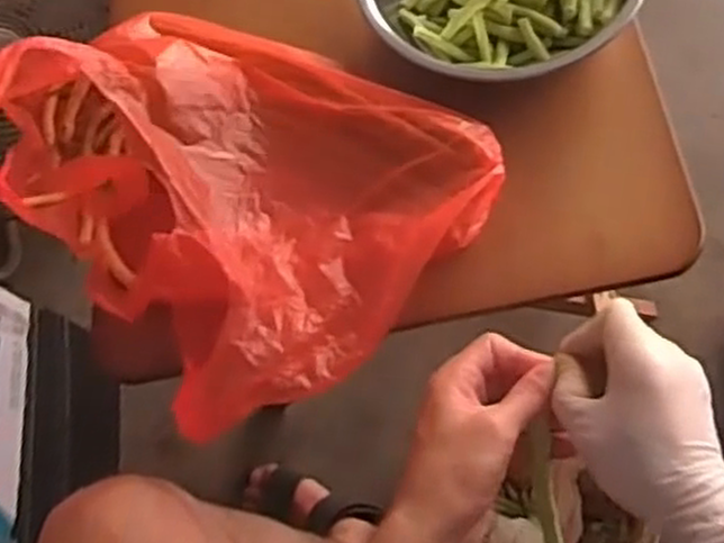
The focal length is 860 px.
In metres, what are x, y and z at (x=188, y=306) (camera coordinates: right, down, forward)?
(-0.123, 0.021, 0.651)

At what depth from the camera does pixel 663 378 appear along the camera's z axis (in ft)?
1.57

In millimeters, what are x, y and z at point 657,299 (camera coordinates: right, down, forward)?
(377, 33, 1081)

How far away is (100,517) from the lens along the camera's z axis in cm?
62.4

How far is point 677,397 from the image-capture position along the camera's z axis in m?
0.48

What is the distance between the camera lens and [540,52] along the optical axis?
67.7 centimetres

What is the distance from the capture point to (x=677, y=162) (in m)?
0.65

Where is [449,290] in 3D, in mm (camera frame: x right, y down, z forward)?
(68, 12, 655)

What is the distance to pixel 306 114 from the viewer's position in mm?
663

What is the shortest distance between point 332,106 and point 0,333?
0.53m

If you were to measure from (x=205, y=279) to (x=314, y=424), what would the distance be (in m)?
0.56

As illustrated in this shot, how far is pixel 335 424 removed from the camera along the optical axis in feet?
3.77

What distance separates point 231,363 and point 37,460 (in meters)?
0.49

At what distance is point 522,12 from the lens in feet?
2.21

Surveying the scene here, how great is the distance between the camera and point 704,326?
106.4 cm

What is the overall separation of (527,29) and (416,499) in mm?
380

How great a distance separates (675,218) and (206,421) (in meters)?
0.36
